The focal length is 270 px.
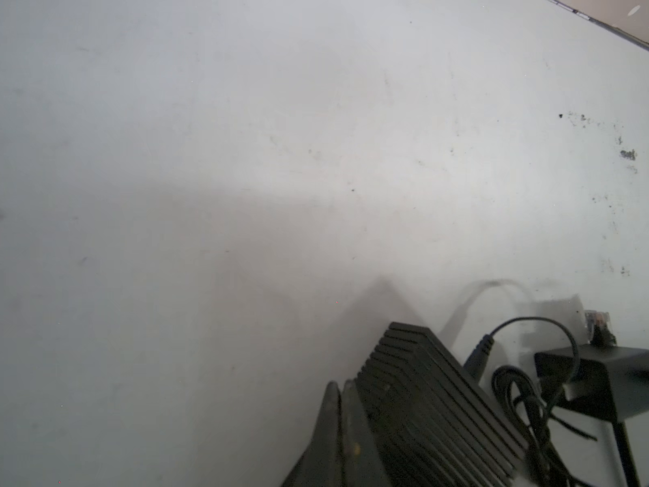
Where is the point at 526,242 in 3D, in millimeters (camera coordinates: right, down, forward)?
(132, 0, 171)

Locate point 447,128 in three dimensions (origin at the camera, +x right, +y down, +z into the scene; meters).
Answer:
(0.079, -0.069, 0.169)

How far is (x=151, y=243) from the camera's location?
109 mm

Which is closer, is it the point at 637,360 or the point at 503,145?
the point at 637,360

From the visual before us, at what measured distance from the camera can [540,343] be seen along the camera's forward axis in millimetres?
158

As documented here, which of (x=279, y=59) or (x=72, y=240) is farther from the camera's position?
(x=279, y=59)

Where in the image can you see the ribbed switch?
(437,405)

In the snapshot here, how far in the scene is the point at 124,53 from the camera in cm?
12.0

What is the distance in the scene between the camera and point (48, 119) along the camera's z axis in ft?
0.351

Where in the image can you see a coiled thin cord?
(516, 396)

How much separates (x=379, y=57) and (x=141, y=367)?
0.188 meters

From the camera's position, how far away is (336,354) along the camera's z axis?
4.78 inches

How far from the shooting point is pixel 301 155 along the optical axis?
134 mm

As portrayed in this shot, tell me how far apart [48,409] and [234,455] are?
0.060 m

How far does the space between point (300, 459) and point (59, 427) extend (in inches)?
3.15

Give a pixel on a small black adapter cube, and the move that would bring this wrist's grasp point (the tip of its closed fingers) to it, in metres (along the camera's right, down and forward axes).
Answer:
[609, 386], offset (0.132, 0.015, 0.029)

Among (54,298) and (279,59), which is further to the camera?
(279,59)

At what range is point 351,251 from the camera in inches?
5.21

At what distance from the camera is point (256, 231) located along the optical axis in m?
0.121

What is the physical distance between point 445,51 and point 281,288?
18.9 cm
